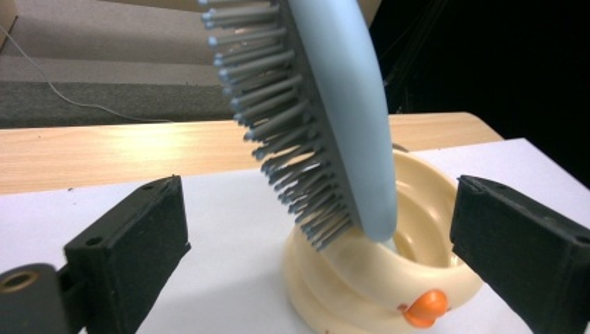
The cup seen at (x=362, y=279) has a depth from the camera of 5.5 inches.
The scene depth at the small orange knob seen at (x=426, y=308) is 5.2 inches.
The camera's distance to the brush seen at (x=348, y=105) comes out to 2.9 inches.
